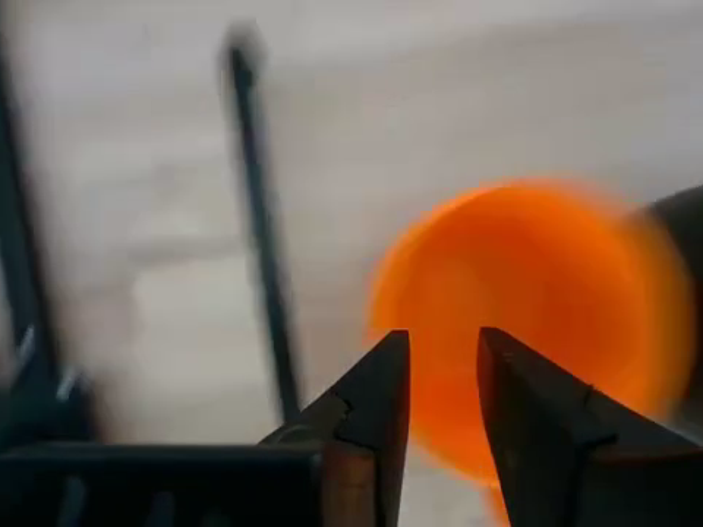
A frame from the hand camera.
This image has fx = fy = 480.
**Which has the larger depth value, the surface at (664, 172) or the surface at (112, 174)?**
The surface at (112, 174).

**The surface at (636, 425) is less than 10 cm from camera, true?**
yep

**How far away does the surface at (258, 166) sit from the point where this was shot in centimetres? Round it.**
Somewhere near 31 cm.

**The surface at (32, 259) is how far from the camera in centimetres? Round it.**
The depth is 34 cm.

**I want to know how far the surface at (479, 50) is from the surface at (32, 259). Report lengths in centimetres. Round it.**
I'd say 32 cm.

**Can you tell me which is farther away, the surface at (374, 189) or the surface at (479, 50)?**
It would be the surface at (374, 189).

